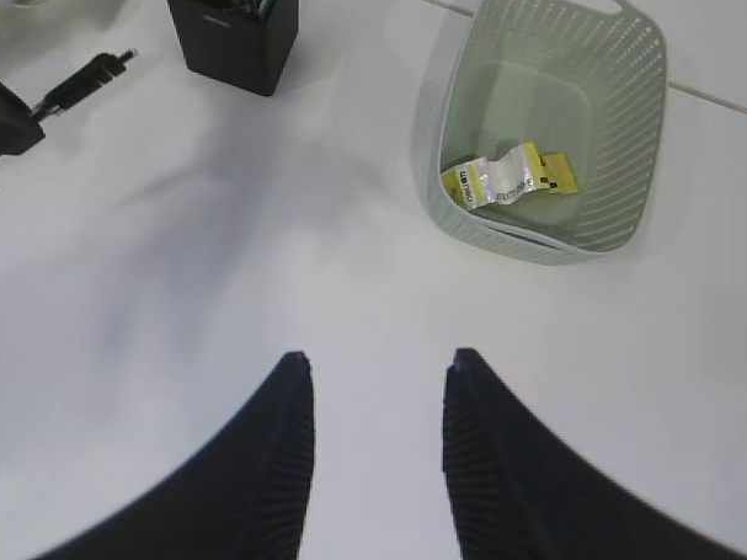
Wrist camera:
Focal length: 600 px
**Question:** What is the fingertip distance to the pen holder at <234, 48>?
**Answer:** 0.385 meters

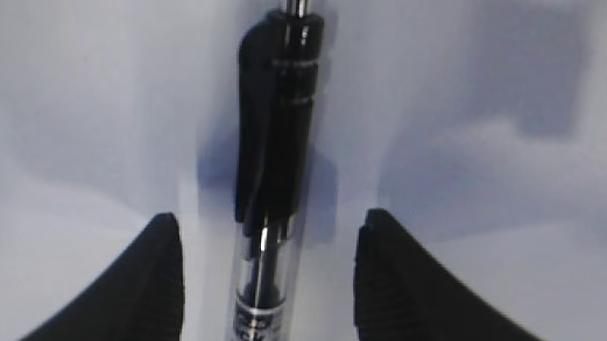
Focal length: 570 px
**Question:** What is the fingertip distance to the black click pen at <280, 51>?
**Answer:** 0.039 meters

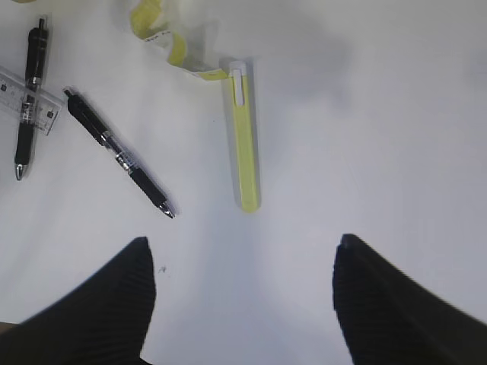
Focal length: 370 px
**Question:** What is the fingertip distance to the black pen at <78, 108>?
**Answer:** 0.268 meters

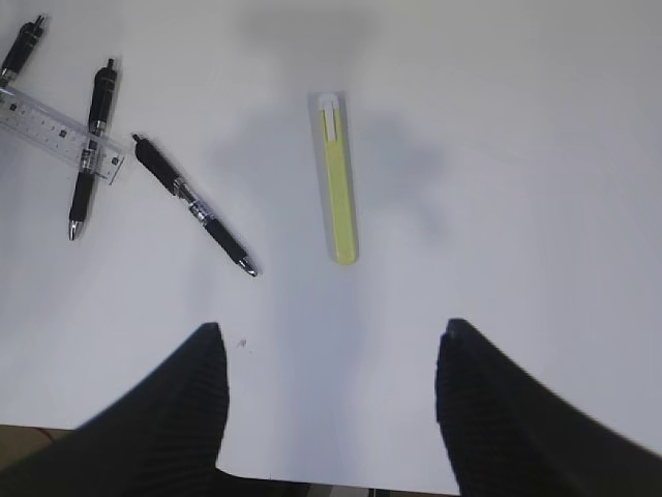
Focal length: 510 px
**Question:** What is the fingertip distance to the black pen at <148, 154>?
**Answer:** 0.320 meters

